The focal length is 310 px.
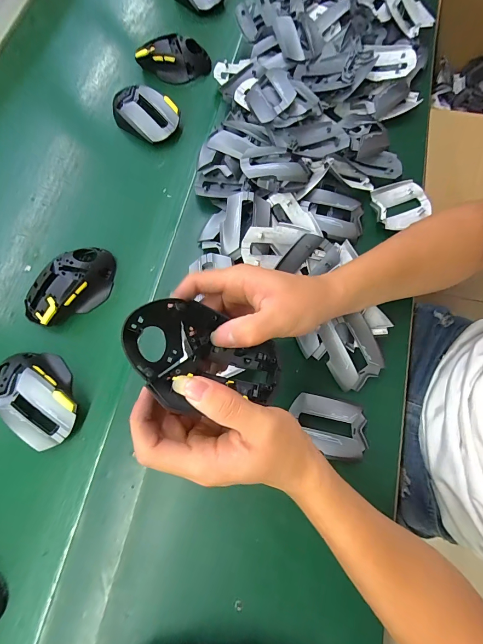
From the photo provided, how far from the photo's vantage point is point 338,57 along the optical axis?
0.44 metres

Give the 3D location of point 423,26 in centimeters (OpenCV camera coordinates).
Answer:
(27.4, -44.5, 47.0)

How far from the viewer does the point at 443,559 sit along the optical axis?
0.27m

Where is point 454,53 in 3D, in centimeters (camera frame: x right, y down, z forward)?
(46.9, -59.2, 68.9)

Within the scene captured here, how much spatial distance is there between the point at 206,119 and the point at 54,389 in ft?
1.34

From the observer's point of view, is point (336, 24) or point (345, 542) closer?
point (345, 542)

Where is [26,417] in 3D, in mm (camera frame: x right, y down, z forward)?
(-219, 97, 318)

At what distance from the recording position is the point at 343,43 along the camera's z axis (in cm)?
43.9

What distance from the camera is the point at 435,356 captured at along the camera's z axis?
436 millimetres

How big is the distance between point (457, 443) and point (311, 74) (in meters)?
0.51

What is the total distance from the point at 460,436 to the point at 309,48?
1.772 feet

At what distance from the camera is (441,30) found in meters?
0.65

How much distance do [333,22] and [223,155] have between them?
0.917 ft

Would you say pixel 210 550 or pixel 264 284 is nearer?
pixel 264 284

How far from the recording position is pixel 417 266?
306 mm

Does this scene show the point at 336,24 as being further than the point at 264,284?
Yes

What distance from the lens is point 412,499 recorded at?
0.40 meters

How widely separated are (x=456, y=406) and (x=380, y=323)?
0.456ft

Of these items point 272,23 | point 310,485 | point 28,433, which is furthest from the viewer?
point 272,23

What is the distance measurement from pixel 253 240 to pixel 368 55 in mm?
310

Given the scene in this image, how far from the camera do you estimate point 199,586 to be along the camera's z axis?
11.40 inches

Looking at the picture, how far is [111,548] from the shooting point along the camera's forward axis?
0.30m

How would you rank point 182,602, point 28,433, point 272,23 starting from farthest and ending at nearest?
point 272,23 → point 28,433 → point 182,602
